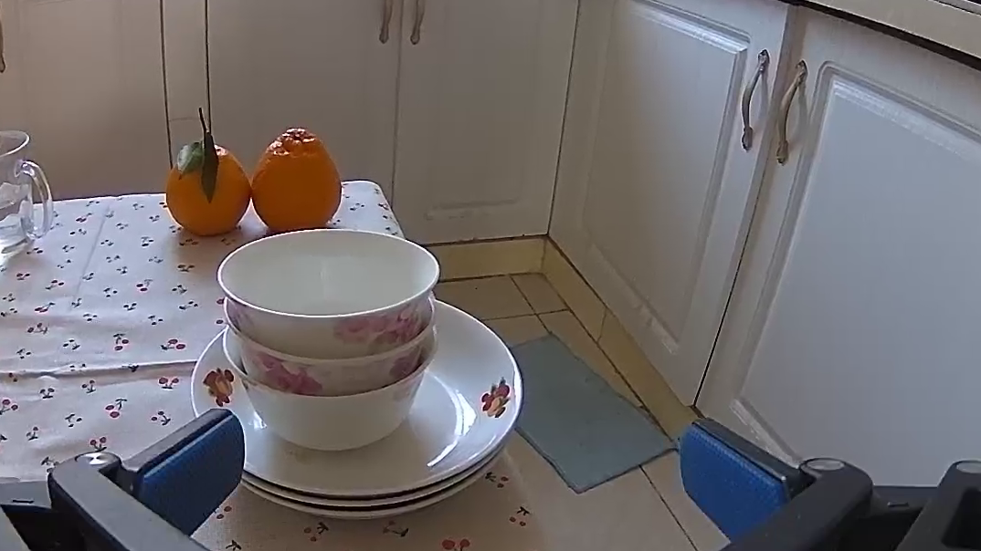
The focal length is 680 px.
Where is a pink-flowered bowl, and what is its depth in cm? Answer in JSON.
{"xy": [282, 371], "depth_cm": 30.1}
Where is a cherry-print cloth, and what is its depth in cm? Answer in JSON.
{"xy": [94, 327], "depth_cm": 44.9}
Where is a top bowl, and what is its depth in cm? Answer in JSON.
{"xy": [307, 293], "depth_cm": 35.7}
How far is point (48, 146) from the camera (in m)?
1.165
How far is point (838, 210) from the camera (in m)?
0.761
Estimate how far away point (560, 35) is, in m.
1.376
